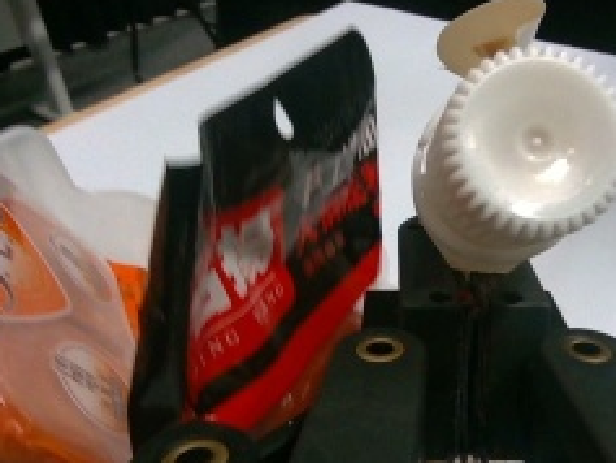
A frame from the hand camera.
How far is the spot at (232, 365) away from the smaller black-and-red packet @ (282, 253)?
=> 2.8 cm
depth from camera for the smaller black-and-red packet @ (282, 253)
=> 13.4 cm
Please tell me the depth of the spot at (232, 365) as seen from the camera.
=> 12.3 cm
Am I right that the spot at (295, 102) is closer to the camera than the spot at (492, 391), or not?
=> no
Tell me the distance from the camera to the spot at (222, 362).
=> 12.1 cm
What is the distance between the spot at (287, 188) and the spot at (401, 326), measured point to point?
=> 5.7 cm
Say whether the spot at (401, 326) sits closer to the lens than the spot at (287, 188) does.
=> yes
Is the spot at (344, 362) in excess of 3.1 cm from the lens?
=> yes
